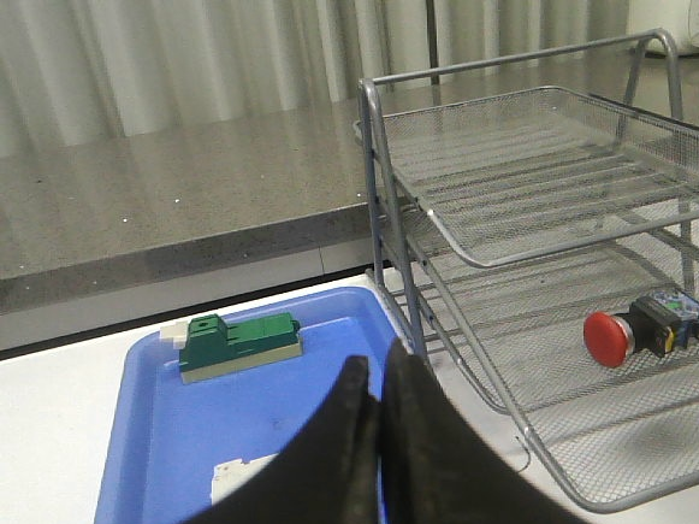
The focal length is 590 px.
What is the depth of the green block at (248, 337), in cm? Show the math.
Actual size ≈ 11.8 cm
Opposite edges: (179, 353), (299, 326)
Size in the image = √((299 − 179)² + (353 − 326)²) = 123 px
Depth = focal length × actual size / size in the image = 590 × 11.8 / 123 = 56.6 cm
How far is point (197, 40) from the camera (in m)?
1.180
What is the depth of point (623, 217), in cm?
45.5
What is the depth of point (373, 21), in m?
1.260
